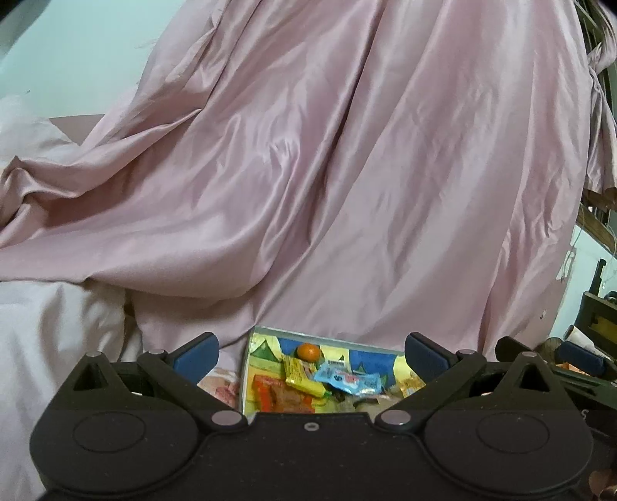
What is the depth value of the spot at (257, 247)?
35.8 cm
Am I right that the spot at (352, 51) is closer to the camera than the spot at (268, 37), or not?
Nope
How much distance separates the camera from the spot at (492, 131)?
45.7 cm
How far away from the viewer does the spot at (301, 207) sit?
40.9 cm
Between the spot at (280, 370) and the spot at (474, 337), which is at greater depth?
The spot at (474, 337)
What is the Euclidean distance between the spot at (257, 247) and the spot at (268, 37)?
33.0 cm
